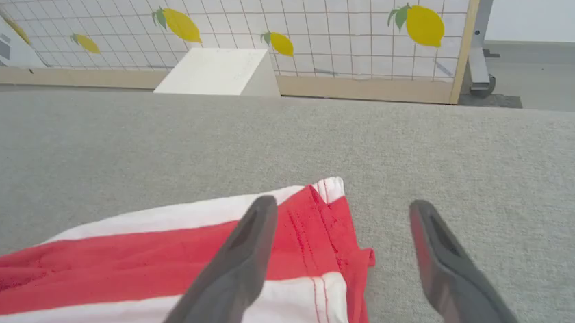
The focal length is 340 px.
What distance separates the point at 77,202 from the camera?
281mm

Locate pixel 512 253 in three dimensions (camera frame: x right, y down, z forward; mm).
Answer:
(130, 53, 178)

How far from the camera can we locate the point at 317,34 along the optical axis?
77.9cm

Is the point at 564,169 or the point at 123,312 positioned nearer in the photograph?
the point at 123,312

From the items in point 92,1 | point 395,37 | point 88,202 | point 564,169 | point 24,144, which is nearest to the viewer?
point 564,169

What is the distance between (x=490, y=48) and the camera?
820 millimetres

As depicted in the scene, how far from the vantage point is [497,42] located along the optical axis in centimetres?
80.8

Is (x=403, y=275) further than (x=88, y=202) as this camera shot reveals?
No

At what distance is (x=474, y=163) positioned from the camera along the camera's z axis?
23.2cm

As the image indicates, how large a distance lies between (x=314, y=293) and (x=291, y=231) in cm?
4.8

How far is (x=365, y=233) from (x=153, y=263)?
4.99 inches

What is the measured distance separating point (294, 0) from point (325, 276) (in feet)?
2.289

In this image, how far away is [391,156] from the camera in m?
0.253

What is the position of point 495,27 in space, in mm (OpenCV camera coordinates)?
(510, -333, 783)

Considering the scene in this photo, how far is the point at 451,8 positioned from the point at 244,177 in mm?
600

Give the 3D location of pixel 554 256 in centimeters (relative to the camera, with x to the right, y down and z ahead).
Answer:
(15.1, 5.4, 17.1)

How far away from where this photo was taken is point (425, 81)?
0.769 meters

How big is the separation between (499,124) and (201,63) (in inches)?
29.44

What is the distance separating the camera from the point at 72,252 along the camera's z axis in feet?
0.738

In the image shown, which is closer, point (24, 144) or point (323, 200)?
point (323, 200)

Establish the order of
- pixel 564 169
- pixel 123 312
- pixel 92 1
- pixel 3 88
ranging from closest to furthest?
pixel 123 312 → pixel 564 169 → pixel 92 1 → pixel 3 88

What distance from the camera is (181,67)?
87.1 cm

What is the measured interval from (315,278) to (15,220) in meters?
0.253
